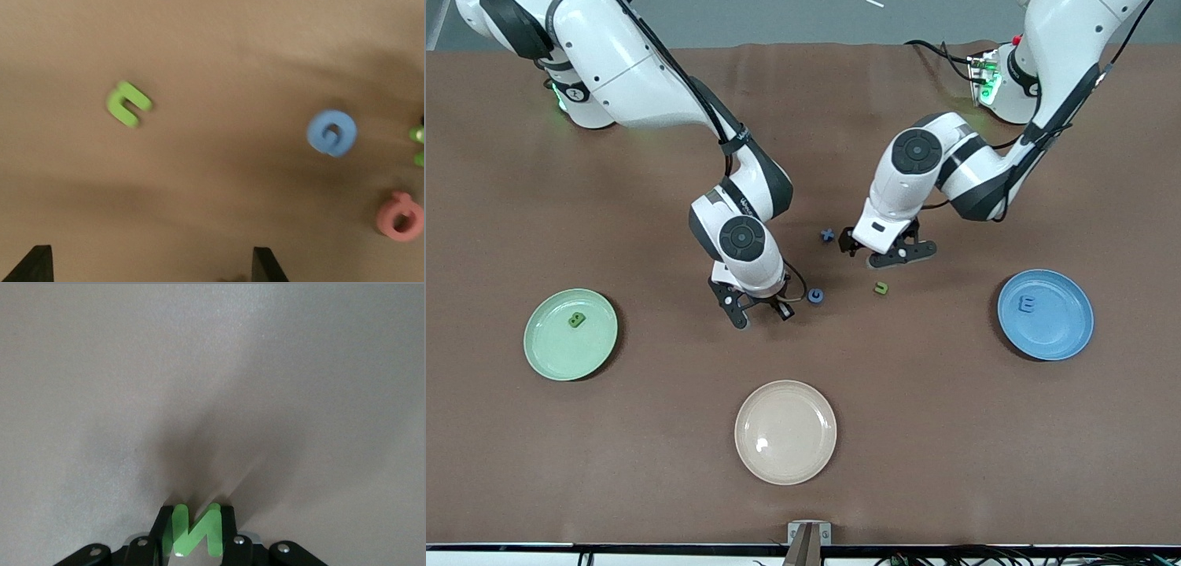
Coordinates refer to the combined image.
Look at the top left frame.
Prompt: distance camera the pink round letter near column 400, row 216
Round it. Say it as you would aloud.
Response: twenty-five centimetres

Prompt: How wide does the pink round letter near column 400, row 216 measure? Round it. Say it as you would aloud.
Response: three centimetres

